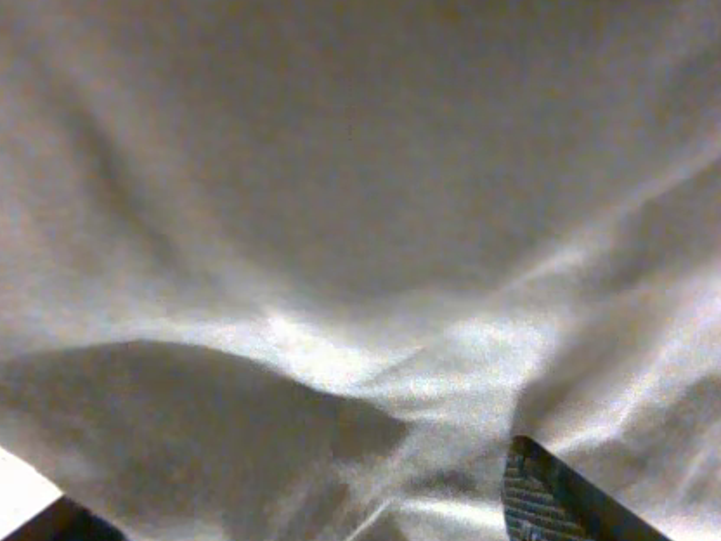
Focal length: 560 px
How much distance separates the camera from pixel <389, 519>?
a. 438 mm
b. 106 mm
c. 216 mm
b. 106 mm
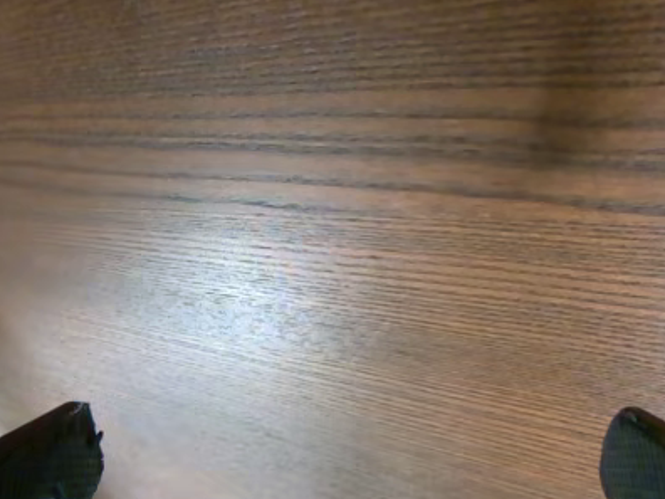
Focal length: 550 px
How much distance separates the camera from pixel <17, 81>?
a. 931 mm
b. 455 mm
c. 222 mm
c. 222 mm
